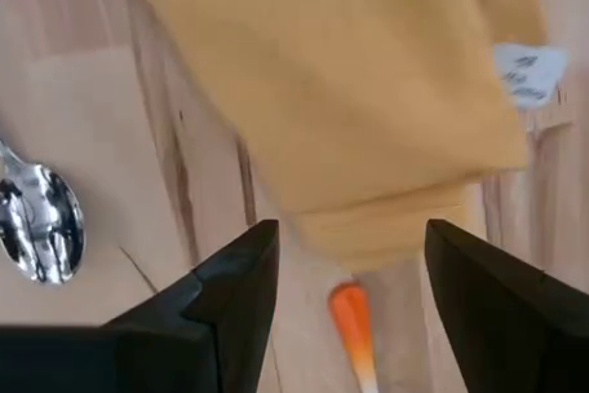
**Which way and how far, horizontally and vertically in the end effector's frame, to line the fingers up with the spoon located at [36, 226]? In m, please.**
left: 0.131m, then down: 0.030m

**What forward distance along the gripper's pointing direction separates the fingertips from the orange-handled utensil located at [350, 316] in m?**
about 0.107m

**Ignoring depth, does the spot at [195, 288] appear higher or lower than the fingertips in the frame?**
lower

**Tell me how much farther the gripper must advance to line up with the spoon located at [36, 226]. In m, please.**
about 0.062m

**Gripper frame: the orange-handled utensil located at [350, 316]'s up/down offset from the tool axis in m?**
down: 0.114m

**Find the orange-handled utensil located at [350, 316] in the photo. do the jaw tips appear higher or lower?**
higher

